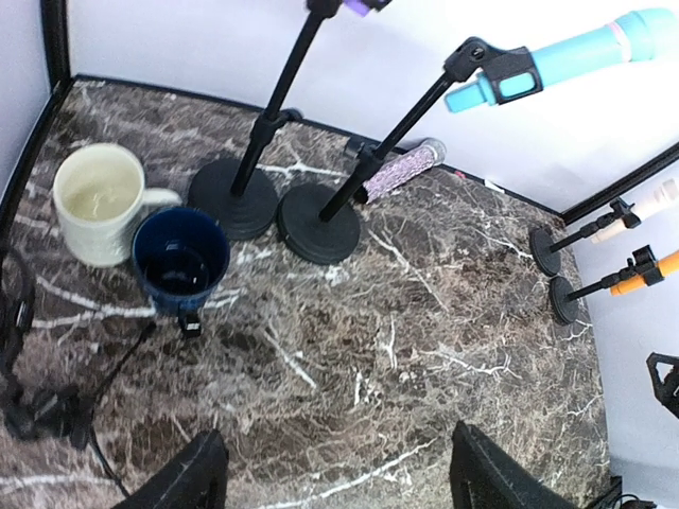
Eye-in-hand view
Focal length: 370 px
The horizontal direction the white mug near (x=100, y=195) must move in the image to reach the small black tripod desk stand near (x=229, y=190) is right.
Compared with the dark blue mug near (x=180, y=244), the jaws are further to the right in the image.
